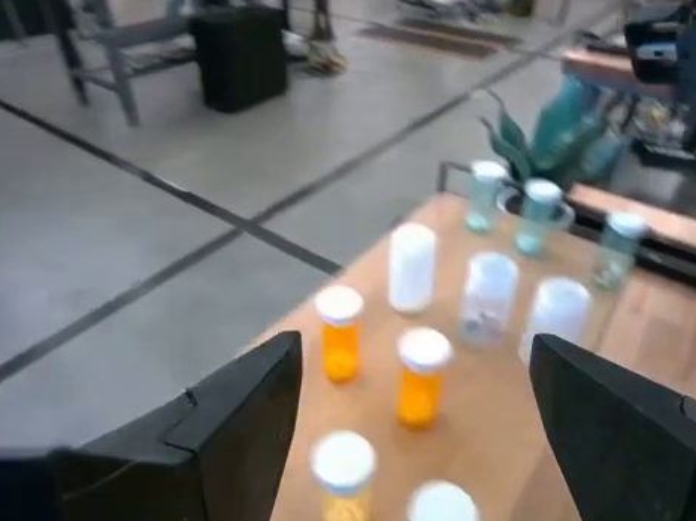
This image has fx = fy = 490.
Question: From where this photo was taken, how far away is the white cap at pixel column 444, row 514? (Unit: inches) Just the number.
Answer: 7.4

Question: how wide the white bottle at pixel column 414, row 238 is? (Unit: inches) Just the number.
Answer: 1.3

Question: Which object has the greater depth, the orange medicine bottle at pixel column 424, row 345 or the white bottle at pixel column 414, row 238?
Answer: white bottle

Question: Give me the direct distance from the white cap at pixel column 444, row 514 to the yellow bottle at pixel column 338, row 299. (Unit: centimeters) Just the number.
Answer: 13.4

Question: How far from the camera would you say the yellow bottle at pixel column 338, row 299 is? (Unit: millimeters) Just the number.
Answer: 285

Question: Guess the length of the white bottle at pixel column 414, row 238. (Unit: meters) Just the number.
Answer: 0.068

